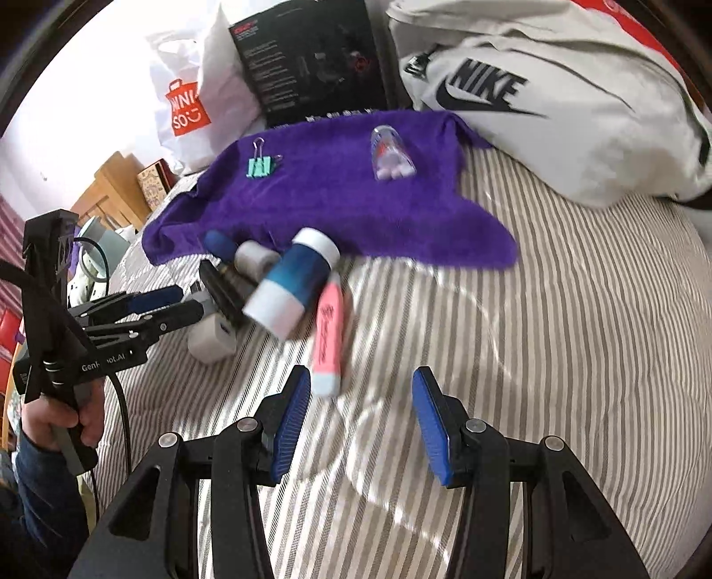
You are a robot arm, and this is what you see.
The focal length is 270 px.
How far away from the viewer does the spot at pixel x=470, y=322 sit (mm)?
I'd say 161 mm.
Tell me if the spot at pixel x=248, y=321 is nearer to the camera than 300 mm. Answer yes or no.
Yes
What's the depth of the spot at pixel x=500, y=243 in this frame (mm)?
It's about 169 mm away.
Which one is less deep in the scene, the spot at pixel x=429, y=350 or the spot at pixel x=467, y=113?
Pretty sure it's the spot at pixel x=429, y=350.
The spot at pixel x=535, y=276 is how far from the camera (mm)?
About 166 mm.
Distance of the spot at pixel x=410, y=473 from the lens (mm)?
123 mm.
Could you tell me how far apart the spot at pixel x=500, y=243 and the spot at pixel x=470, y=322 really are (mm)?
About 60 mm apart.
